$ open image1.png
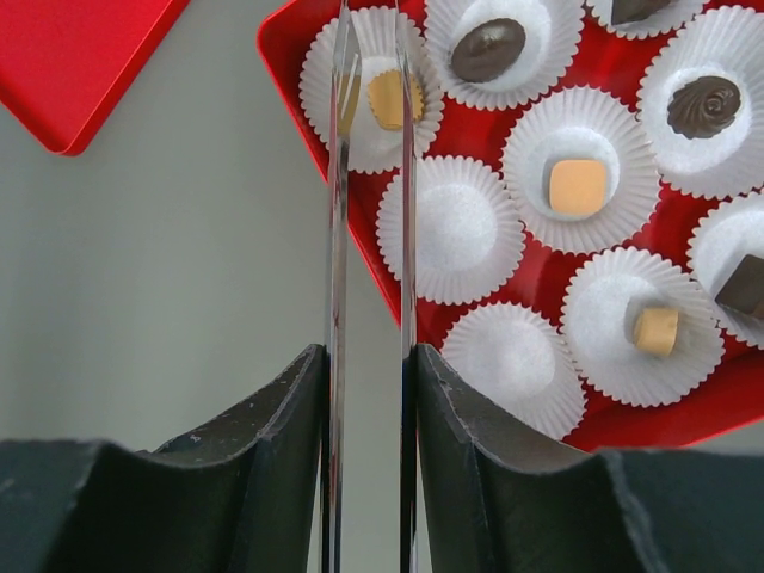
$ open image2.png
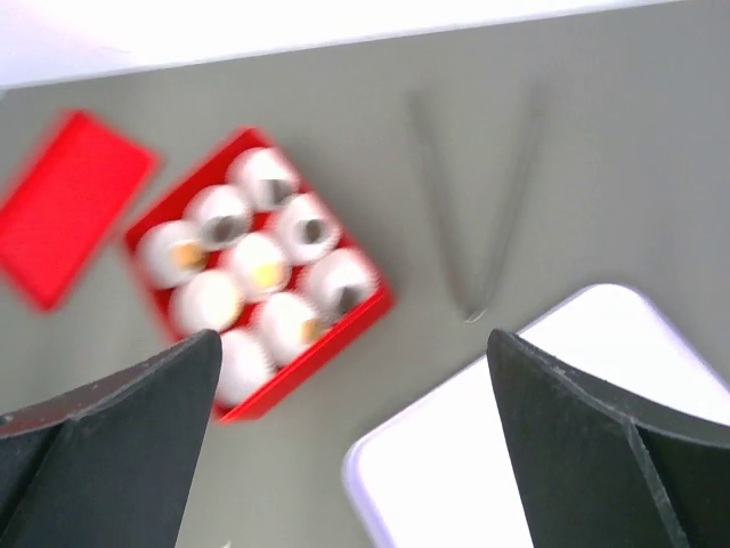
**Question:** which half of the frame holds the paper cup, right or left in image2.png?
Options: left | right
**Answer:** left

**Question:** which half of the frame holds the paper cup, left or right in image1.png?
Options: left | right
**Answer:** right

